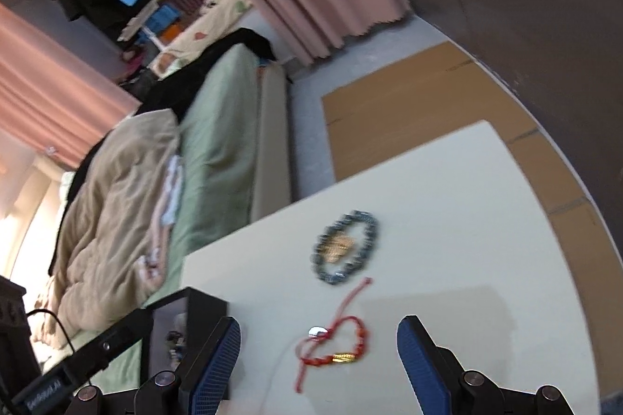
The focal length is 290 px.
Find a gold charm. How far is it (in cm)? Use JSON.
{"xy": [339, 245], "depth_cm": 26.0}
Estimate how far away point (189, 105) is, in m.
0.86
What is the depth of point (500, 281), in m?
0.17
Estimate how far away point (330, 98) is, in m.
1.18
